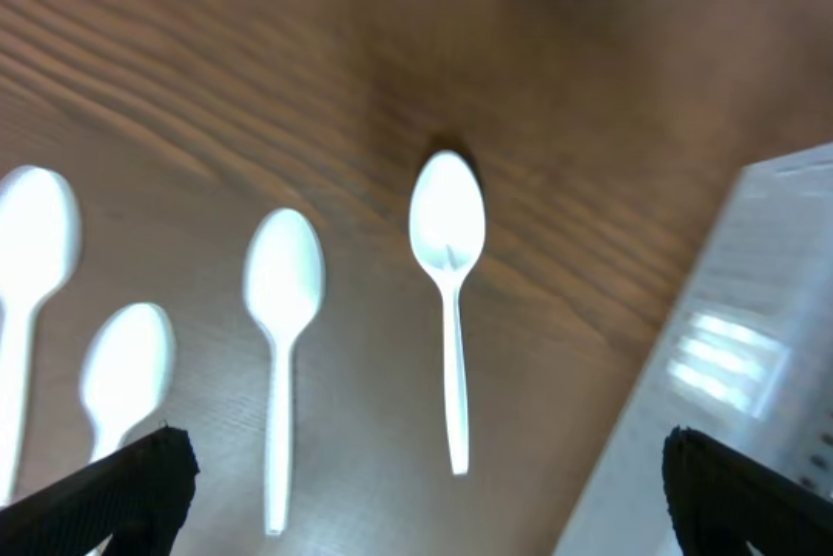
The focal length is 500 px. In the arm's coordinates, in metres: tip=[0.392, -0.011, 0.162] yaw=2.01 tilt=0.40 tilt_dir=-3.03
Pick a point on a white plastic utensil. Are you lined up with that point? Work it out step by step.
White plastic utensil: pixel (26, 241)
Going straight down, the gripper lands at: (378, 319)
Gap right in the image ≈ -0.167 m
Gap up in the image ≈ 0.040 m
Image right, in the arm's axes = (cos(yaw), sin(yaw)) = (cos(2.01), sin(2.01)) = (-0.425, 0.905)
Image up, in the arm's axes = (-sin(yaw), cos(yaw)) = (-0.905, -0.425)
Move = gap right × image right + gap up × image up = -0.167 × (-0.425, 0.905) + 0.040 × (-0.905, -0.425) = (0.035, -0.168) m
Goal = tip + move = (0.392, -0.011) + (0.035, -0.168) = (0.427, -0.179) m
Distance to move = √(0.035² + (-0.168)²) = 0.172 m
Lined up (within 0.02 m)? 0.172 ≥ 0.02, so no
